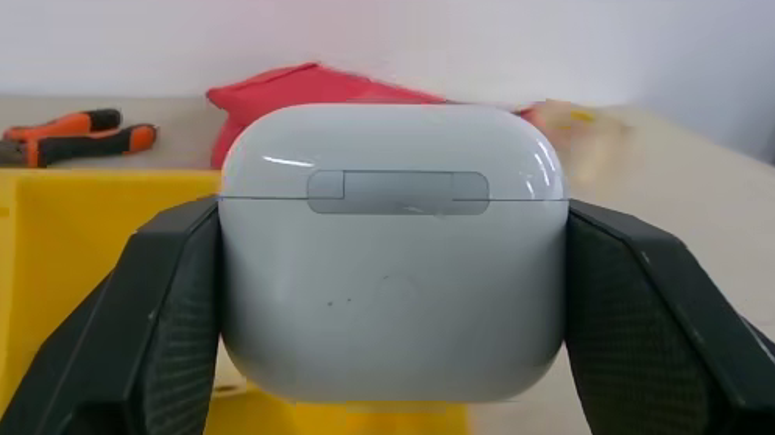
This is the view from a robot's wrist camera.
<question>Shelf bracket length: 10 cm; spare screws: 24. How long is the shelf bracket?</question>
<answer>10 cm</answer>
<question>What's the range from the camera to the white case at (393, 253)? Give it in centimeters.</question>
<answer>about 8.5 centimeters</answer>
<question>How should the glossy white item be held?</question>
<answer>Gently, by its sides</answer>
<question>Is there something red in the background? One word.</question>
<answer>Yes</answer>
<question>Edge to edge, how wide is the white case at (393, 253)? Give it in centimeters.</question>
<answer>about 4.9 centimeters</answer>
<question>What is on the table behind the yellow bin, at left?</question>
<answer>Pliers with orange and black handles</answer>
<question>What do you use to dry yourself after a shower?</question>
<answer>A towel</answer>
